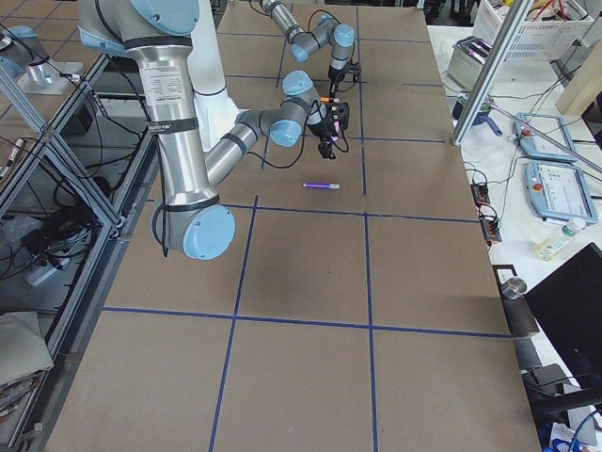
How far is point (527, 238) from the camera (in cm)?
130.4
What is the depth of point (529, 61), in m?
1.98
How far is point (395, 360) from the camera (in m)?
0.96
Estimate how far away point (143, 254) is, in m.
1.14
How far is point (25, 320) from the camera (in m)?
1.71
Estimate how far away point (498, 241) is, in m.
1.29
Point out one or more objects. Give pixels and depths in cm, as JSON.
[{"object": "silver toaster", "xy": [467, 56], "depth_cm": 173.9}, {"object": "black laptop monitor", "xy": [566, 304], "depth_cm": 85.6}, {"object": "blue pot with lid", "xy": [483, 117], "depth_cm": 160.3}, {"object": "aluminium frame post", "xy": [521, 14], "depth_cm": 101.0}, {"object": "small plastic bottle", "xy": [546, 249], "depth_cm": 121.1}, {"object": "orange black connector strip", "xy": [490, 225], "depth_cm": 128.9}]
